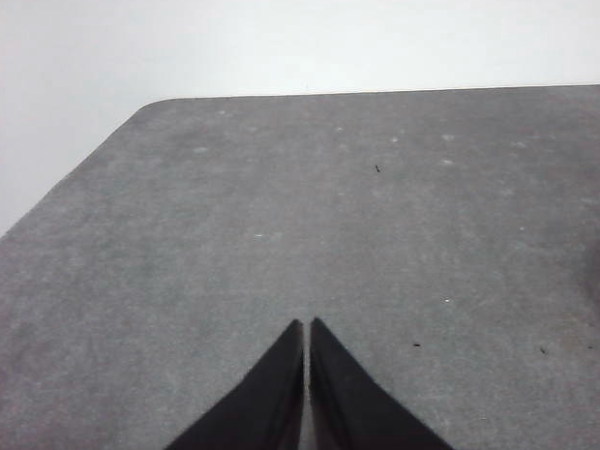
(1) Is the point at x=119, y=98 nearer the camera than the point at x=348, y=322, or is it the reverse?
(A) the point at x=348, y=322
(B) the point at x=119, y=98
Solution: (A) the point at x=348, y=322
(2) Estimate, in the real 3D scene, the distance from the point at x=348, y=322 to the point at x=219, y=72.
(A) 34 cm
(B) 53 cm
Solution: (B) 53 cm
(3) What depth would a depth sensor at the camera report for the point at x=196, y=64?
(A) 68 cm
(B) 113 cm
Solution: (A) 68 cm
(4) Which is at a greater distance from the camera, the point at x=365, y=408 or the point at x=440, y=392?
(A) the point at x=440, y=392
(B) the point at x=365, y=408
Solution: (A) the point at x=440, y=392
